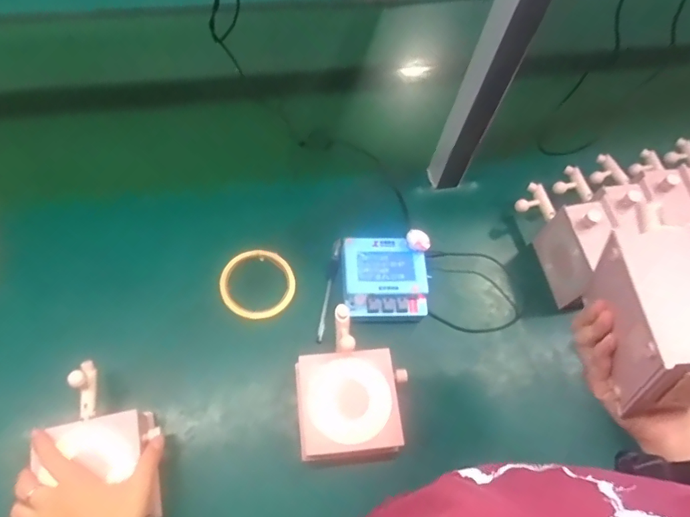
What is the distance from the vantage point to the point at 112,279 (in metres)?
0.682

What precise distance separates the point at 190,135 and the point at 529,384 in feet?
2.031

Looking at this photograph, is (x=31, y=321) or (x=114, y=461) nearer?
(x=114, y=461)

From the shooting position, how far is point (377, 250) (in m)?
0.616

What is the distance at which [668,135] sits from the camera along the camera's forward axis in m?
1.183

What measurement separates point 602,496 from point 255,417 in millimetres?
381

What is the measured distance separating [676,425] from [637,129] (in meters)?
0.980

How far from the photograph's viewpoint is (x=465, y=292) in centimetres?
65.5

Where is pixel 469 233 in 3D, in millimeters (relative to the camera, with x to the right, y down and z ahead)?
(170, -34, 680)

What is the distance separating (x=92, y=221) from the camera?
68.4cm

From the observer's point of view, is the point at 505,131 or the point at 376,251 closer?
the point at 376,251

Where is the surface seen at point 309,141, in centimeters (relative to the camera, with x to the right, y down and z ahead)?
(-5.4, -17.6, 73.3)

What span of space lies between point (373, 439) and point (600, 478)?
24.6 centimetres

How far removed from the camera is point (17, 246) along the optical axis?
646 mm

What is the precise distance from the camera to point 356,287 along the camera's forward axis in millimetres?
596

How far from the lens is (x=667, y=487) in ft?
0.939

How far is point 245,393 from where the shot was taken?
58.0cm

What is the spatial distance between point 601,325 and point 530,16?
0.923ft

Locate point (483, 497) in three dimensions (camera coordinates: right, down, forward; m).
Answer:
(0.088, 0.153, 0.320)

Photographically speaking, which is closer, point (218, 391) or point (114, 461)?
point (114, 461)

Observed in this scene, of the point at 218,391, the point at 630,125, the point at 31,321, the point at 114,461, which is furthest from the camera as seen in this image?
the point at 630,125

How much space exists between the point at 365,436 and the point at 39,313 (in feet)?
1.508

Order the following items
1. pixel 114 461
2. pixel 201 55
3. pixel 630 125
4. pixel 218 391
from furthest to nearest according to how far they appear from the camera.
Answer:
1. pixel 630 125
2. pixel 201 55
3. pixel 218 391
4. pixel 114 461
